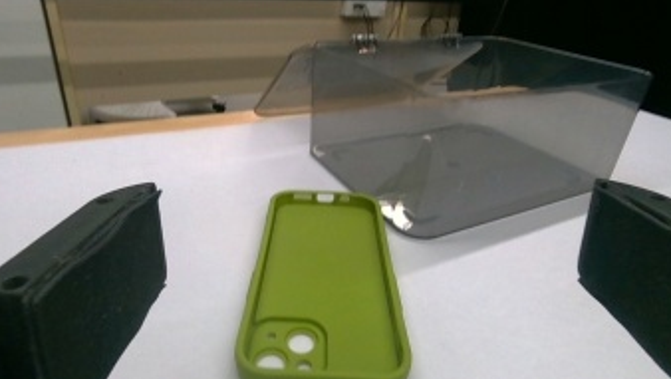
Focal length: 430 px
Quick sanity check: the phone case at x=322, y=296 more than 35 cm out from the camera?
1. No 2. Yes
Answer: 1
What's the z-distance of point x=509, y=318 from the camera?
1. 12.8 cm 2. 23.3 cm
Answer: 2
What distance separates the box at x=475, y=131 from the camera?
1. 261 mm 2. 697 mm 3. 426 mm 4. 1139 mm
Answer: 1
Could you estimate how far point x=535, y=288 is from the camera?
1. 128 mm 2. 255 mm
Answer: 2
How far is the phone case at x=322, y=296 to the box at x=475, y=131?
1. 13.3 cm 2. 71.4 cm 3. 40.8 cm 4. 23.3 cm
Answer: 1
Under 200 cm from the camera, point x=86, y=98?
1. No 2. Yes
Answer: 2
